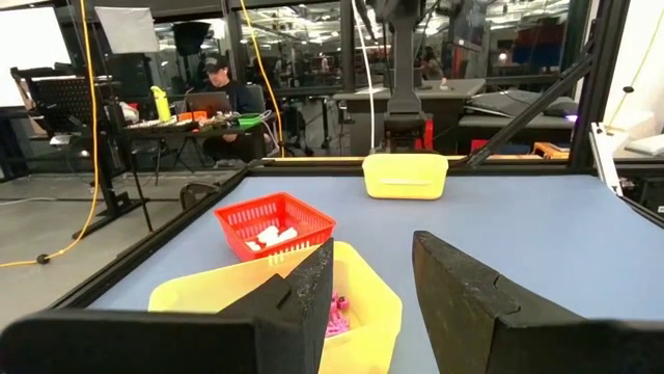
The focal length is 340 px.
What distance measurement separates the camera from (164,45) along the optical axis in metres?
3.32

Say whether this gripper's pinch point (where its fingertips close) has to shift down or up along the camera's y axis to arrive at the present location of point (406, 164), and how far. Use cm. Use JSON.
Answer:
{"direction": "up", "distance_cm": 6.8}

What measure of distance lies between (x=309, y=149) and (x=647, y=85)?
7.959 feet

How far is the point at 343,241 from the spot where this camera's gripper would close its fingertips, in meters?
0.38

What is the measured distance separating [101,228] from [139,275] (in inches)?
101.55

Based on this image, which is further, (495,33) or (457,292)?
(495,33)

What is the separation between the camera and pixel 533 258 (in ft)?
1.37

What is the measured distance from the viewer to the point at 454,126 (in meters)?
1.02

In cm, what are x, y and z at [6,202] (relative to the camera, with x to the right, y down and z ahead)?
(-311.3, 10.7, 315.5)

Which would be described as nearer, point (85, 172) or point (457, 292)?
point (457, 292)

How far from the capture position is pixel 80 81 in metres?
1.89

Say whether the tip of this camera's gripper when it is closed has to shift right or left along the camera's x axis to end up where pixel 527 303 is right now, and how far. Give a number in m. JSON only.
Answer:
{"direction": "right", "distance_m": 0.025}

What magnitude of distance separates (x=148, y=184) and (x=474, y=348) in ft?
12.80

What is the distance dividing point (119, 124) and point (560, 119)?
2323 mm

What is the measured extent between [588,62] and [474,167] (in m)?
0.27

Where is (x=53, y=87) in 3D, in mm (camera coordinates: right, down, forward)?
(-1630, -596, 1923)

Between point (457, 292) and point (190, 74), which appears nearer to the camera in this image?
point (457, 292)

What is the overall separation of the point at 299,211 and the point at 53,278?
7.059 feet

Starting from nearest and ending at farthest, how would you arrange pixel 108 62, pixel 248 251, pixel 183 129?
pixel 248 251, pixel 183 129, pixel 108 62

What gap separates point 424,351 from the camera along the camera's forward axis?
0.961 ft

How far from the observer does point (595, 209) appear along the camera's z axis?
1.759 ft

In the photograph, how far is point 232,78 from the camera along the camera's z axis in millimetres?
3147

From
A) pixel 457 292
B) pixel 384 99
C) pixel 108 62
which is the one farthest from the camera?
pixel 108 62

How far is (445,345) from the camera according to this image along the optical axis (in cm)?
7.9

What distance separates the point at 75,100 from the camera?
76.49 inches

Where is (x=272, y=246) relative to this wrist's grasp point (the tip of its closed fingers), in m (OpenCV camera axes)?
(-0.079, 0.043, 0.263)

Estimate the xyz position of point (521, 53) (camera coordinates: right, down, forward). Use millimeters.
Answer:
(1809, -1331, 3231)
